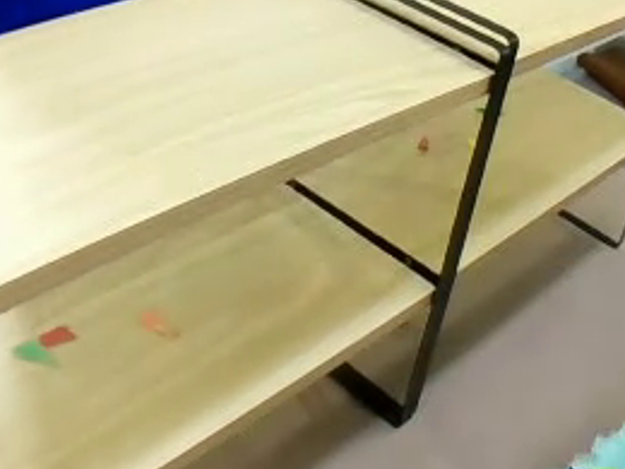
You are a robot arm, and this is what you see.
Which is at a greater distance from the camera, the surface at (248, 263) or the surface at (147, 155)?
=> The surface at (248, 263) is more distant.
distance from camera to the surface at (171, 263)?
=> It's 63 centimetres away.
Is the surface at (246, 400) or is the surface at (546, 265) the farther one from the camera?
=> The surface at (546, 265) is the farther one.
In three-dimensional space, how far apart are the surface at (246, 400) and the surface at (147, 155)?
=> Close to 19 centimetres.
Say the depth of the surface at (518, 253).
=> About 95 centimetres.
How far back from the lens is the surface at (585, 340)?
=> I'd say 86 centimetres.
